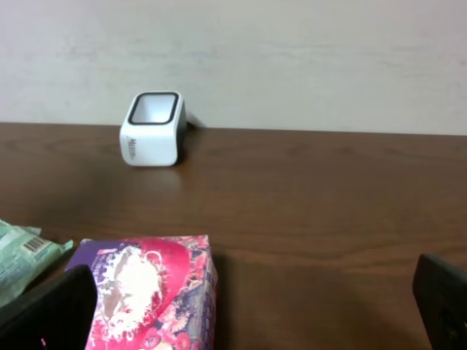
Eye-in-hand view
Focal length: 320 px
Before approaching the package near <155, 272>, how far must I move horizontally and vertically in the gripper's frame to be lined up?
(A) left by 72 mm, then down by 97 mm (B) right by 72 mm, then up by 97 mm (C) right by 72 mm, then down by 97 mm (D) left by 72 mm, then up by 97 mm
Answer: (A) left by 72 mm, then down by 97 mm
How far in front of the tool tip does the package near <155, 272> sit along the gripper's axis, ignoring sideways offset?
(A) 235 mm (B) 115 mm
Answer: (B) 115 mm
